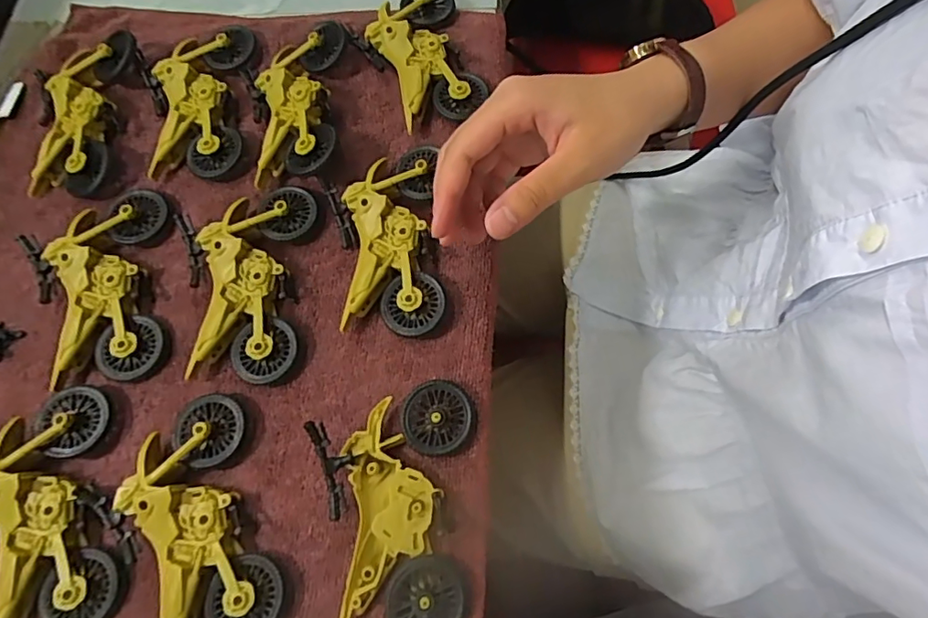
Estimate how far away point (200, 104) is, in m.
0.357
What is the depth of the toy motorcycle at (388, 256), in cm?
32.5
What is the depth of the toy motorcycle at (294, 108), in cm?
35.7
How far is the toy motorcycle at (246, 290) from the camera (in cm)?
31.7
